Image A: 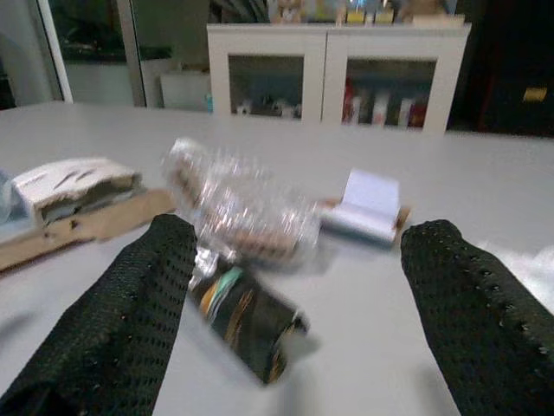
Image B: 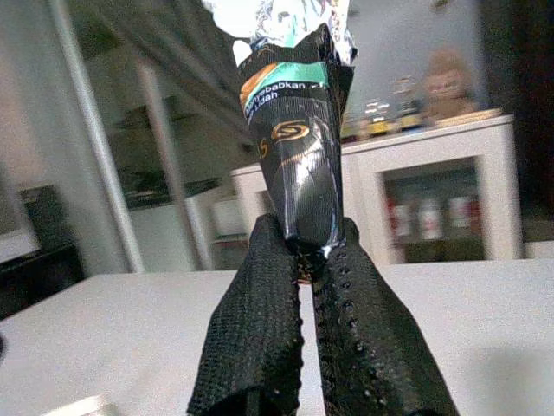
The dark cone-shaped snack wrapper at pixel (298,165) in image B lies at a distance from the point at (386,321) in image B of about 5.2 cm.
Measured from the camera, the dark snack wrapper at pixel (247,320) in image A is 17.8 cm away.
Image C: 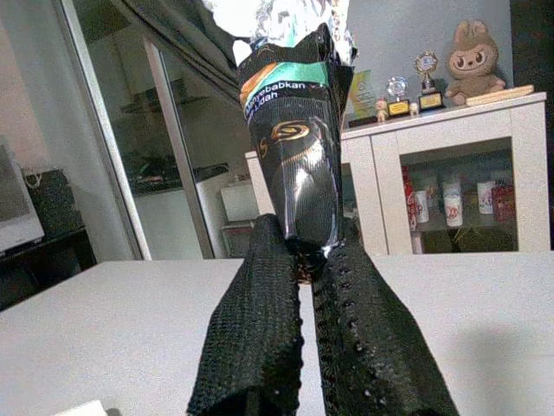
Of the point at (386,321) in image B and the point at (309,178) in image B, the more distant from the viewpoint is the point at (309,178) in image B.
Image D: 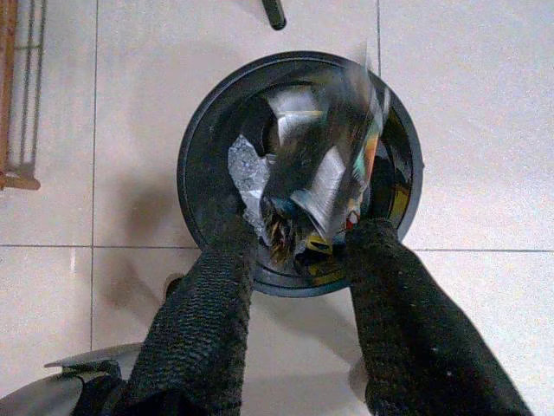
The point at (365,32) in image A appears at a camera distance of 93.3 cm.
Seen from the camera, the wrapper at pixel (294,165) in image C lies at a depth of 10.4 cm.
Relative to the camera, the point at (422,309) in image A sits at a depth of 8.7 cm.
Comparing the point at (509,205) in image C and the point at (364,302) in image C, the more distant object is the point at (509,205) in image C.
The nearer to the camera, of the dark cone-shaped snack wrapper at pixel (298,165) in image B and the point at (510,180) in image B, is the dark cone-shaped snack wrapper at pixel (298,165) in image B.
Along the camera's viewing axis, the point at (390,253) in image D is 7.9 cm out.
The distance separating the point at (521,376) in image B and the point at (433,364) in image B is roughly 32.8 cm.
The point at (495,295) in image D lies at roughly 55.3 cm from the camera.
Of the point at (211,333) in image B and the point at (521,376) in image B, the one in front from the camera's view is the point at (211,333) in image B.
